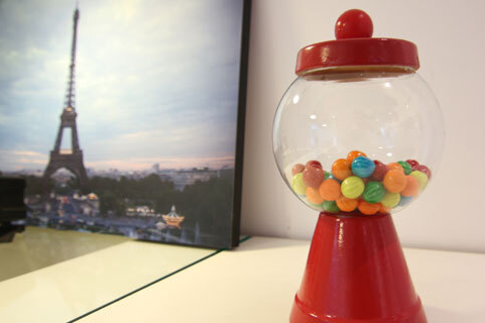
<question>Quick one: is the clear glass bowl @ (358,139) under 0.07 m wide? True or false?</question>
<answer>False</answer>
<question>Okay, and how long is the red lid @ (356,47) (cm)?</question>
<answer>Probably 9.3 cm.</answer>
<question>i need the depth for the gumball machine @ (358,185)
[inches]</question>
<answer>Depth: 16.5 in.</answer>
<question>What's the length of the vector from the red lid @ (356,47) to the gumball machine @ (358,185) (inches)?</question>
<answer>Around 4.3 in, point to point.</answer>
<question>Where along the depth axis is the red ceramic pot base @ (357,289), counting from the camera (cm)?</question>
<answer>Roughly 42.7 cm.</answer>
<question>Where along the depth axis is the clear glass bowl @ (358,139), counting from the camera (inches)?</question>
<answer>17.2 in or so.</answer>
